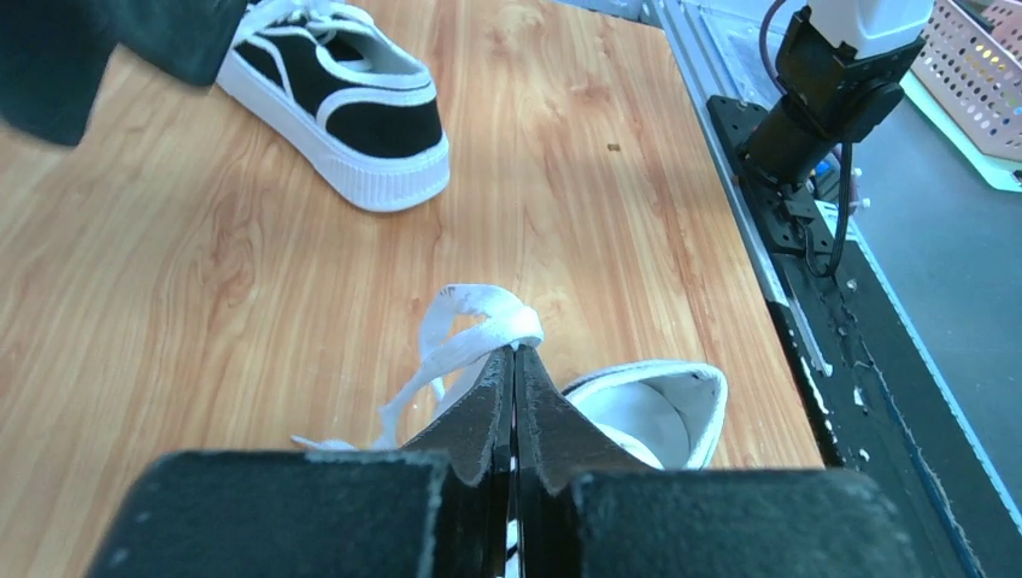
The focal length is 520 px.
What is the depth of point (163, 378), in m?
0.251
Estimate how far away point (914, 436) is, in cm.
35.8
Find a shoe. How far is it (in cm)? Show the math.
Location: (317, 71)
Opposite edges: (298, 150), (393, 43)
Apparent size = √((393 - 298)² + (150 - 43)²) = 143 px
Actual size ≈ 9.1 cm
Depth = focal length · actual size / apparent size = 520 · 9.1 / 143 = 33.1 cm
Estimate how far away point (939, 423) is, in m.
0.372
